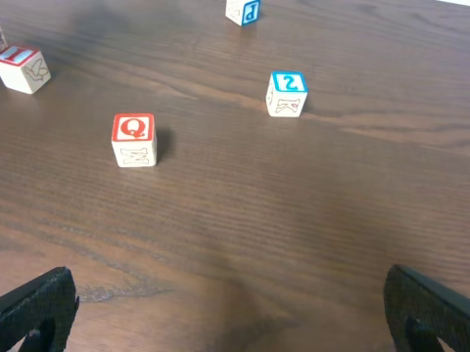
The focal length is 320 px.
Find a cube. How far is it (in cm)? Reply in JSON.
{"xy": [20, 65], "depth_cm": 27.6}
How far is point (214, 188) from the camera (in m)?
0.251
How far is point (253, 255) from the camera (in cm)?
22.0
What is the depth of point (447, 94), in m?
0.352
